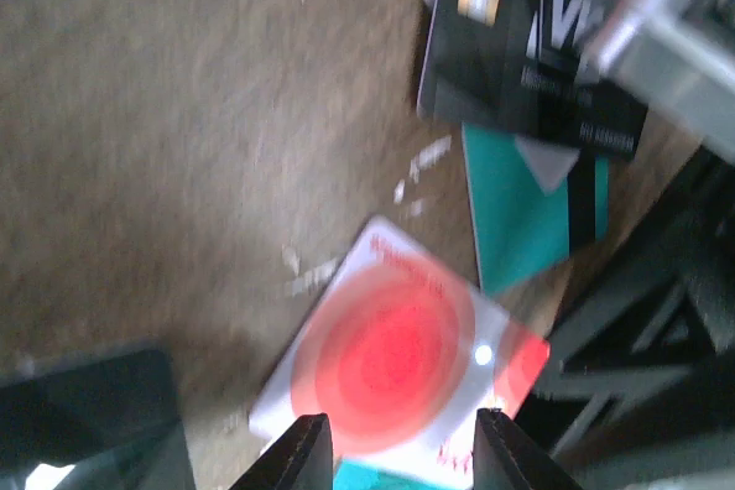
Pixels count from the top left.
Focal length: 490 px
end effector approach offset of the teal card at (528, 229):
6 cm.
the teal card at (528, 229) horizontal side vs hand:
Right.
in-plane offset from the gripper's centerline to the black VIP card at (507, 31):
Right by 2 cm; up by 7 cm.
